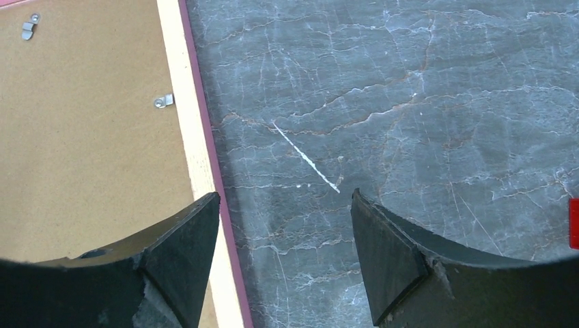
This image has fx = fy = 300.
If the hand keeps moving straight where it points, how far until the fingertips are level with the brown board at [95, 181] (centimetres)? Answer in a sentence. Along where the gripper points, the separation between its tips and the brown board at [95, 181] is 4.2 cm.
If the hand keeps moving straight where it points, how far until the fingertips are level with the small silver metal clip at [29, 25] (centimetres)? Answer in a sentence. Along where the gripper points, the separation between its tips and the small silver metal clip at [29, 25] is 15.5 cm.
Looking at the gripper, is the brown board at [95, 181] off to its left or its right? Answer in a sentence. Aligning the TCP with the brown board at [95, 181] requires a shift to the left.
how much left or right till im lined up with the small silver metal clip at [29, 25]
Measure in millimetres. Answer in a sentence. The sideways correction needed to align the end effector with the small silver metal clip at [29, 25] is 207 mm left.
